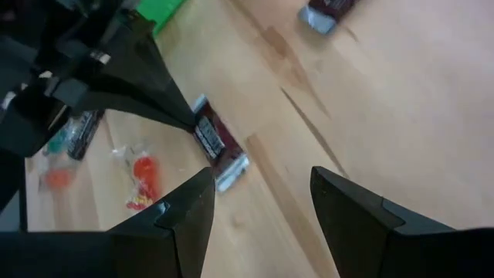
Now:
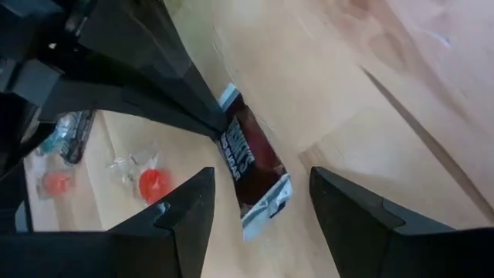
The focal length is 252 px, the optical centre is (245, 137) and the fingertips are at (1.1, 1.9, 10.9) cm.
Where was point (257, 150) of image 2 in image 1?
[224, 138]
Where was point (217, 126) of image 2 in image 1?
[190, 122]
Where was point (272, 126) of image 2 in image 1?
[230, 122]
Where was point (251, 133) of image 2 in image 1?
[218, 127]
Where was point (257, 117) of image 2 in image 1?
[220, 117]
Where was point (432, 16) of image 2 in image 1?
[314, 61]
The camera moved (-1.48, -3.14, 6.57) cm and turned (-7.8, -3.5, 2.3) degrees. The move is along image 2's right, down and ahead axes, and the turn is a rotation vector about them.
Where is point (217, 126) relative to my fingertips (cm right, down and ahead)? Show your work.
Same point in image 1: (190, 122)
Lens distortion: small
With the camera's turn undone = (190, 122) rotated by (7.8, 3.5, -2.3) degrees = (204, 89)
Parallax in y = 89 - 126 = -37 px
Pixels from centre = 89 - 137 = -48 px
Depth = (focal length × move down - pixels from centre × move ahead) / parallax = (252 × (-3.14) - (-48) × 6.57) / (-37) = (-791.28 - (-315.36)) / (-37) = -475.92 / (-37) = 12.9 cm
Right of the camera = (x - centre x) × depth / focal length = (217 - 245) × 12.9 / 252 = -1.4 cm
Down from the camera = (y - centre y) × depth / focal length = (126 - 137) × 12.9 / 252 = -0.6 cm
From the fingertips = (right, down, depth) - fingertips = (-1.4, -0.6, 12.9) - (1.1, 1.9, 10.9) = (-2.5, -2.5, 2.0) cm
If I closed now, would that point be between the fingertips? no
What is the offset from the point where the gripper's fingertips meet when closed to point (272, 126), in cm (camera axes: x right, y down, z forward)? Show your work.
Same point in image 1: (230, 122)
Lens distortion: small
With the camera's turn undone = (230, 122) rotated by (7.8, 3.5, -2.3) degrees = (244, 87)
Parallax in y = 87 - 126 = -39 px
Pixels from centre = 87 - 137 = -50 px
Depth = (focal length × move down - pixels from centre × move ahead) / parallax = (252 × (-3.14) - (-50) × 6.57) / (-39) = (-791.28 - (-328.5)) / (-39) = -462.78 / (-39) = 11.9 cm
Right of the camera = (x - centre x) × depth / focal length = (272 - 245) × 11.9 / 252 = 1.3 cm
Down from the camera = (y - centre y) × depth / focal length = (126 - 137) × 11.9 / 252 = -0.5 cm
From the fingertips = (right, down, depth) - fingertips = (1.3, -0.5, 11.9) - (1.1, 1.9, 10.9) = (0.2, -2.4, 1.0) cm
If I closed now, would that point be between the fingertips? no
